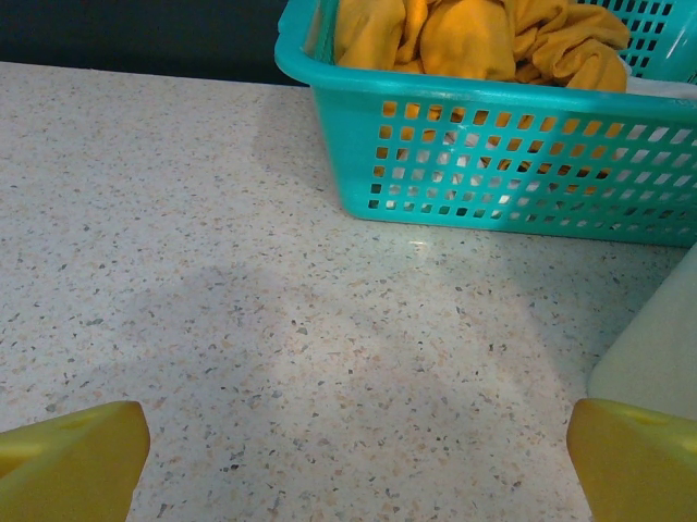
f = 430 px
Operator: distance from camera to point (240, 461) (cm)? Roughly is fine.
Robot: Somewhere near 17 centimeters.
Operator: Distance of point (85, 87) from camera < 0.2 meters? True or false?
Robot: False.
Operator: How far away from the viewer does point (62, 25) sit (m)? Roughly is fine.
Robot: 0.40 meters from the camera.
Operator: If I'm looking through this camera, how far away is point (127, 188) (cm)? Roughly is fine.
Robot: About 28 centimeters from the camera.
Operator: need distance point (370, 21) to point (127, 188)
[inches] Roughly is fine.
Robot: Approximately 7 inches.
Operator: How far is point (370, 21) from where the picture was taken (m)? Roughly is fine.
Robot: It's roughly 0.25 meters from the lens.
